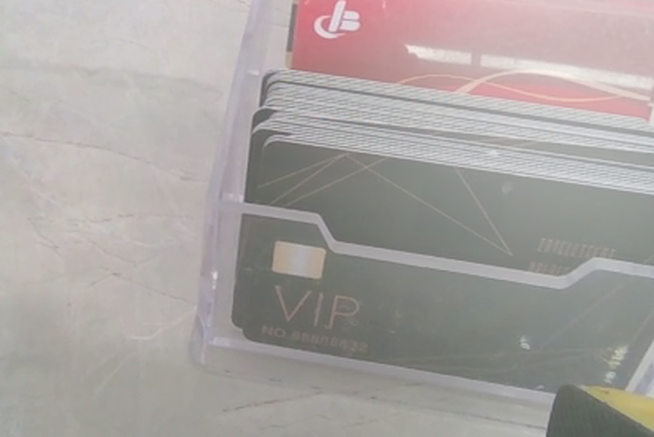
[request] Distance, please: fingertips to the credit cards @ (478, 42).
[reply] 10.4 centimeters.
